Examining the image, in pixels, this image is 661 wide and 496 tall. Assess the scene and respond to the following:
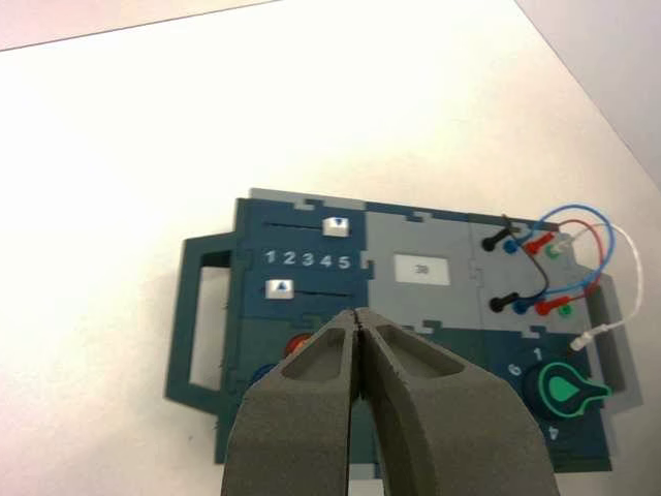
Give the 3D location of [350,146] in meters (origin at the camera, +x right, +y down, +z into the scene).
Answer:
(0.023, -0.117, 0.516)

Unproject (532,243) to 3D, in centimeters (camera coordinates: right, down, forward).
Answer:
(18.4, -0.4, 41.0)

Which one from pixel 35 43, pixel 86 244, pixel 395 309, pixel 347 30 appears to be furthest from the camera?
pixel 347 30

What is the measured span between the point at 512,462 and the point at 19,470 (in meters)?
0.388

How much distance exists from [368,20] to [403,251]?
387mm

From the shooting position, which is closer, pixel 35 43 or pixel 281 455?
pixel 281 455

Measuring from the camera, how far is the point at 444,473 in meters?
0.069

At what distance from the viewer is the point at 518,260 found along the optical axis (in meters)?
0.405

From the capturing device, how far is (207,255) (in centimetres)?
34.1

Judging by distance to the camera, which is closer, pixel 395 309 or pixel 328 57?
pixel 395 309

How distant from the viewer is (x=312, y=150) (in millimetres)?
501

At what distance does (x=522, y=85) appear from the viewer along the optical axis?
24.72 inches

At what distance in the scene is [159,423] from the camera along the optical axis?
0.362 m

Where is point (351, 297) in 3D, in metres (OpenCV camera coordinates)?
(0.017, 0.039, 0.353)

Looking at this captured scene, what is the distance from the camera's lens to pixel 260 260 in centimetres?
34.6

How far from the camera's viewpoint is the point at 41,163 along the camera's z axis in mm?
420

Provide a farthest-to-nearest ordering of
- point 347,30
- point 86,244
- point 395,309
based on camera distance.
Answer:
point 347,30
point 86,244
point 395,309

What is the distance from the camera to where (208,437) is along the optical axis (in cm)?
36.9

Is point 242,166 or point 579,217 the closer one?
point 242,166

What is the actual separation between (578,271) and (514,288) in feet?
0.246

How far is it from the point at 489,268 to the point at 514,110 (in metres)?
0.313

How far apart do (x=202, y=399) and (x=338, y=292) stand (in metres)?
0.125

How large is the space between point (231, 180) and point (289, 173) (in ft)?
0.205
